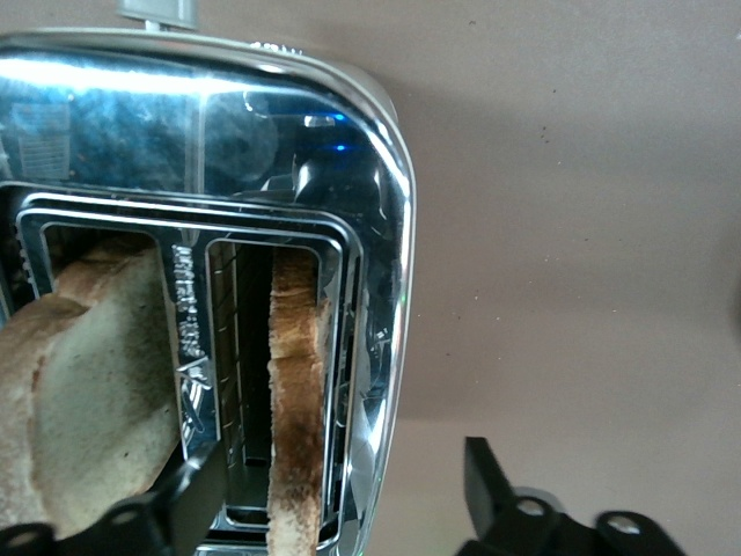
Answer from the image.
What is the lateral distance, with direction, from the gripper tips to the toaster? 32 mm left.
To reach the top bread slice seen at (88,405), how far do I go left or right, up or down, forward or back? 83 mm left, 24 mm up, 17 mm back.
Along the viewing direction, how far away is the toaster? 125 mm.
